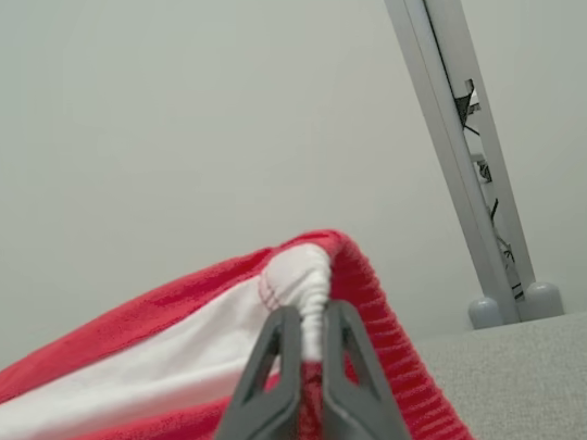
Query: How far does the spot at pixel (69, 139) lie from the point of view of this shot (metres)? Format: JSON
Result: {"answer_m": 0.744}
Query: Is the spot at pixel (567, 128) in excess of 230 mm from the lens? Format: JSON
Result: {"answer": true}
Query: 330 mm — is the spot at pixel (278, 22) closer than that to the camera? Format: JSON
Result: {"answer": false}
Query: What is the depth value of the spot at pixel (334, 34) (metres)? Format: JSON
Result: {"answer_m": 0.604}
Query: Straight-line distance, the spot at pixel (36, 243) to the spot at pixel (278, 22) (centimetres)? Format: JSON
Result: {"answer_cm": 50.2}
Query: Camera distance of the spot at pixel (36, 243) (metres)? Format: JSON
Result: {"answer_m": 0.827}
